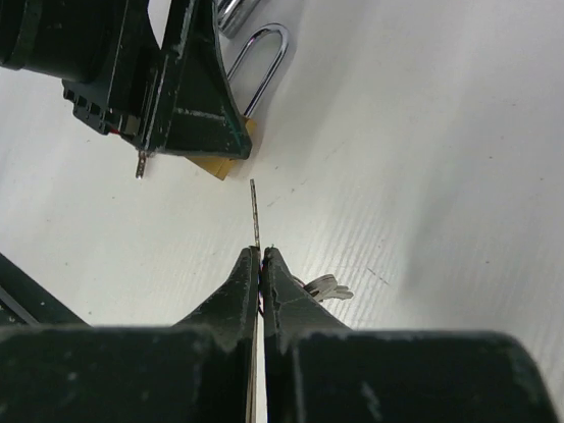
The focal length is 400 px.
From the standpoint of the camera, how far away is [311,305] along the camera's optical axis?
0.302ft

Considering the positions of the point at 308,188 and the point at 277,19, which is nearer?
the point at 308,188

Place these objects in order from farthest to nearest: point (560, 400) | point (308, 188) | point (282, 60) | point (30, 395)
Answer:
point (282, 60), point (308, 188), point (560, 400), point (30, 395)

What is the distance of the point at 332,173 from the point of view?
9.67 inches

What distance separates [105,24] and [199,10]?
45 mm

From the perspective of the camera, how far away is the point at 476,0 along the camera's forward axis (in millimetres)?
222

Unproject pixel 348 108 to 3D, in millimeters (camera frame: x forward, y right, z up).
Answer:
(248, 41, 64)

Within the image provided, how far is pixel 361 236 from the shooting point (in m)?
0.23

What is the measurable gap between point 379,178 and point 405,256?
0.152 ft

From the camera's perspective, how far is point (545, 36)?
0.20 meters

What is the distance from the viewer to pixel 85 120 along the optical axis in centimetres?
22.0

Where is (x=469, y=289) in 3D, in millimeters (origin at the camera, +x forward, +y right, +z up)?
(198, 92, -39)

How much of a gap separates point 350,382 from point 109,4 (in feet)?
0.67

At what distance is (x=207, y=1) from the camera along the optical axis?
19.0 cm

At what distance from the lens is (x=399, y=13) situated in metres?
0.24

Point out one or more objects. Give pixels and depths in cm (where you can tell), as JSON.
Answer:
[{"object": "padlock", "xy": [223, 166], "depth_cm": 27.6}, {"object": "key", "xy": [255, 210]}]

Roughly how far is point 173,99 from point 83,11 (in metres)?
0.05

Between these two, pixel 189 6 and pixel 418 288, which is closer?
pixel 189 6
